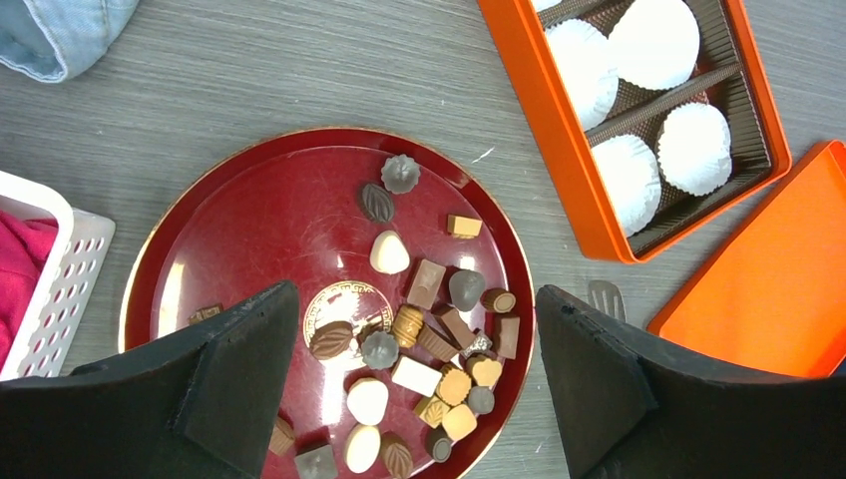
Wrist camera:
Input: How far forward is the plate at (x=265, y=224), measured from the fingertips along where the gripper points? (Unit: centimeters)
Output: ~13.5 centimeters
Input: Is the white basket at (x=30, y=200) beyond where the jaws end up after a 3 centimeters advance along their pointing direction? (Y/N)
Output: Y
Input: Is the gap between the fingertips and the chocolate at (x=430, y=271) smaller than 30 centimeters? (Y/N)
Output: Y
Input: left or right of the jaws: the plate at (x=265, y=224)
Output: Left
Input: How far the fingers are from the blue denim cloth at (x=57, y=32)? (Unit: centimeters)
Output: ~27.8 centimeters
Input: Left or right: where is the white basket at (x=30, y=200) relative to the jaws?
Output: Left
